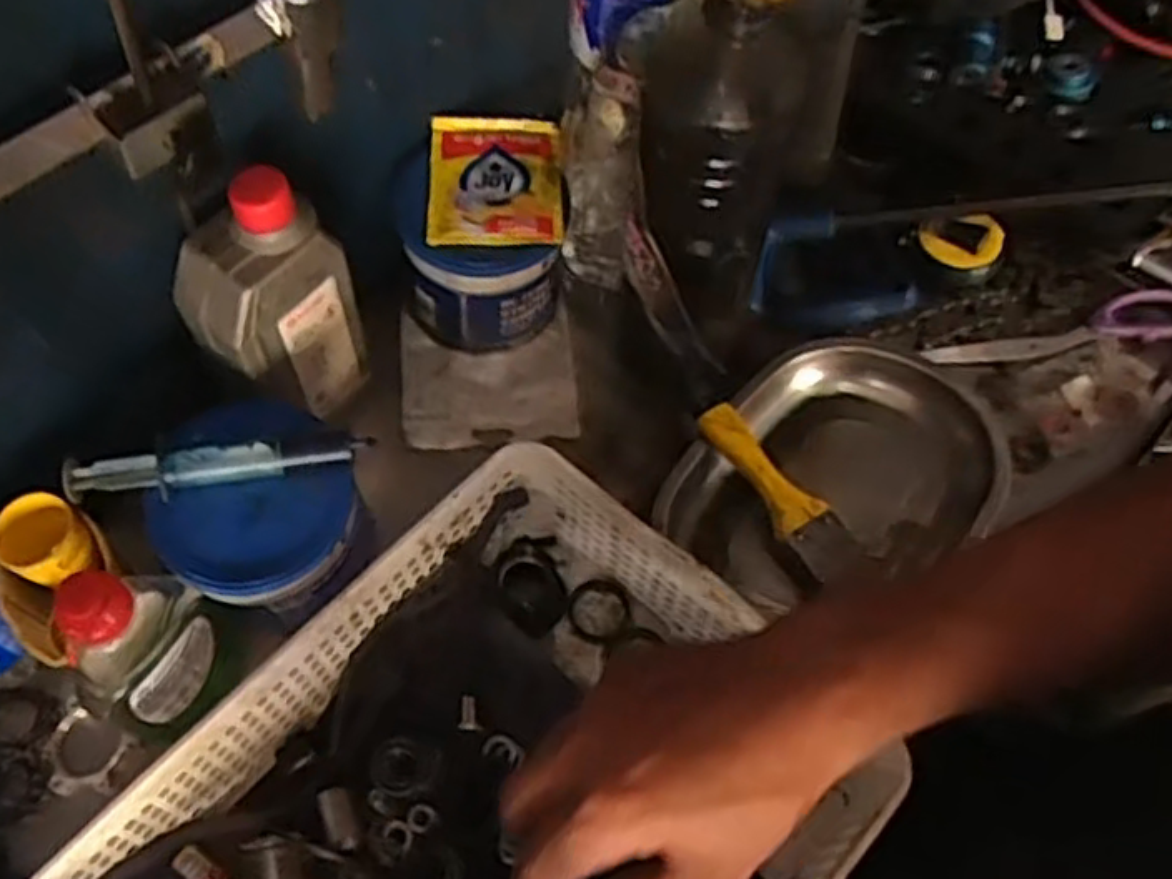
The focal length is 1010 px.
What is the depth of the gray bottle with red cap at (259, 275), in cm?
54.8
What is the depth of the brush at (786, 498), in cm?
57.4
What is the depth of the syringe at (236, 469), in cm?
50.1
